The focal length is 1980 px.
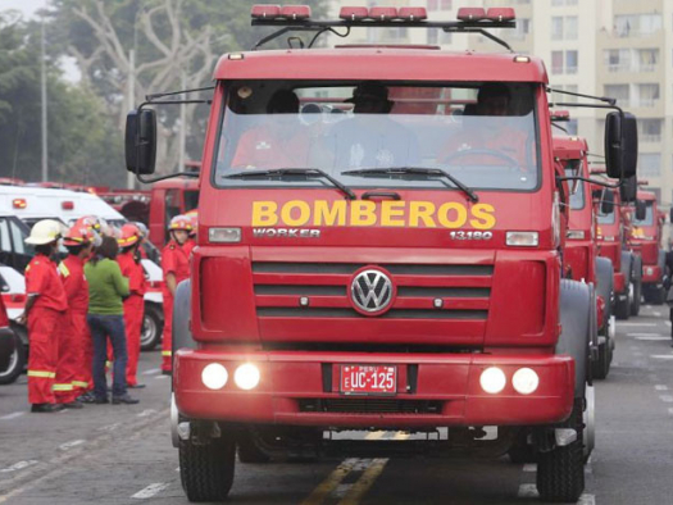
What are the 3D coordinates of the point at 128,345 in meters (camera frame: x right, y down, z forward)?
(-2.31, 1.04, 22.16)

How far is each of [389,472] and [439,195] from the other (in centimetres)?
322

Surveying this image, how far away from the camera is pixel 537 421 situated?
10.5 metres

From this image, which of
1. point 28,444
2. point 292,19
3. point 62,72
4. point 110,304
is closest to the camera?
point 292,19

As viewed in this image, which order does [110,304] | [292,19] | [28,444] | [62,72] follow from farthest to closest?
1. [62,72]
2. [110,304]
3. [28,444]
4. [292,19]

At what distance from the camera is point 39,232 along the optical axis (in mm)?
18478

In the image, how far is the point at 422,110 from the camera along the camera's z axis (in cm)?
1109

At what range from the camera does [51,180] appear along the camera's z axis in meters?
76.0

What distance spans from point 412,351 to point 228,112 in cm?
172

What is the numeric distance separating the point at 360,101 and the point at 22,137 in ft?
203

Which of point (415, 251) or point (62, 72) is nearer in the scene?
point (415, 251)

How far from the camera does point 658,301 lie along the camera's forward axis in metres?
53.0

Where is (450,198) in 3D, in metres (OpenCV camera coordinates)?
(0.62, -0.30, 10.74)

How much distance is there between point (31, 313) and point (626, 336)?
1728 centimetres

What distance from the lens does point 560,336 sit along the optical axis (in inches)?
432

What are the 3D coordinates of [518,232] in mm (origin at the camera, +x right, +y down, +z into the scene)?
(978, -107, 10640)

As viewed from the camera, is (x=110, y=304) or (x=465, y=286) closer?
(x=465, y=286)

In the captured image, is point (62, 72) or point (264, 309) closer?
point (264, 309)

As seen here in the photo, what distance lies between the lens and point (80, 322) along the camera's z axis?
19693 millimetres

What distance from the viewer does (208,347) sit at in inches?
427

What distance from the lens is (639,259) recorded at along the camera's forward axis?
43.8m

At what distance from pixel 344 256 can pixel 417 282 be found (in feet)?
1.36

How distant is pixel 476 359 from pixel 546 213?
2.93 feet
